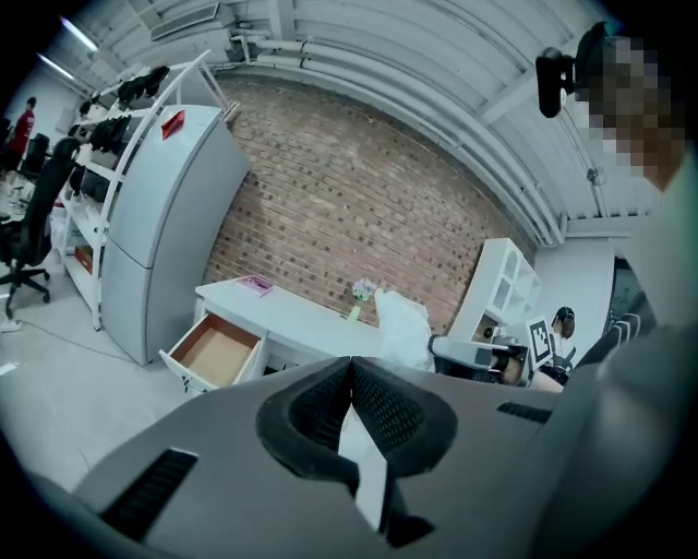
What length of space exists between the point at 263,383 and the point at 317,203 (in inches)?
52.81

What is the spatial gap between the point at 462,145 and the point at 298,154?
159.9 centimetres

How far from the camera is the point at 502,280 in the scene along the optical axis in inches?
49.82

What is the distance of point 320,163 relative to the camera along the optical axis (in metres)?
1.193

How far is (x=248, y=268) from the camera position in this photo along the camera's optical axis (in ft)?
3.903

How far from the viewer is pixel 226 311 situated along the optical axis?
640mm

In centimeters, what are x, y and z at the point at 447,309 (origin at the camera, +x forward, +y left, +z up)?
(151.8, -98.8, -32.7)

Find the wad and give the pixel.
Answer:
[402,325]

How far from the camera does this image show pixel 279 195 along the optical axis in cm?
117.3

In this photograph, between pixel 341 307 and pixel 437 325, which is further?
pixel 437 325

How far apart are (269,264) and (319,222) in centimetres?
51.1

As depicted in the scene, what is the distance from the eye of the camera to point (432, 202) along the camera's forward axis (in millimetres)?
1381

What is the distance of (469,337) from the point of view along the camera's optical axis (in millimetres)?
1238

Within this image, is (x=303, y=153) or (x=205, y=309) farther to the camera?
(x=303, y=153)

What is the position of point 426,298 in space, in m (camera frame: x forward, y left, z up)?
(1.463, -0.720, -0.200)

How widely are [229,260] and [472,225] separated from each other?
234.5 cm

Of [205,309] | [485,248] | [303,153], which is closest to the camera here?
[205,309]

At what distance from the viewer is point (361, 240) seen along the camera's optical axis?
131.2 cm
